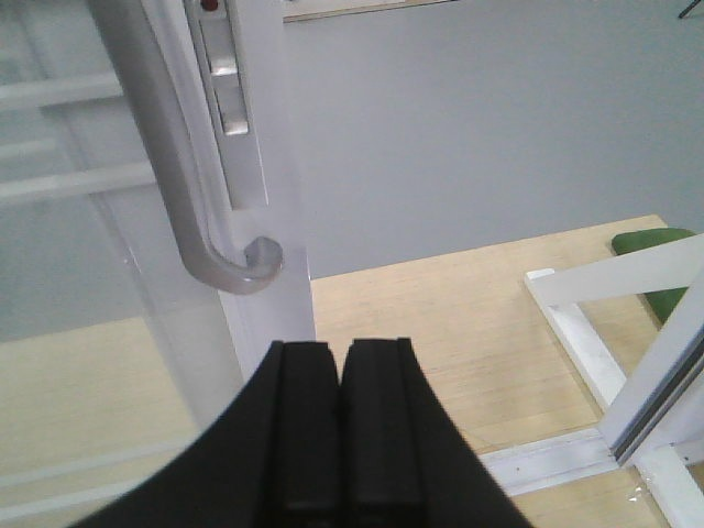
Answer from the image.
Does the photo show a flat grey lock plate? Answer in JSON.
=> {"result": true}
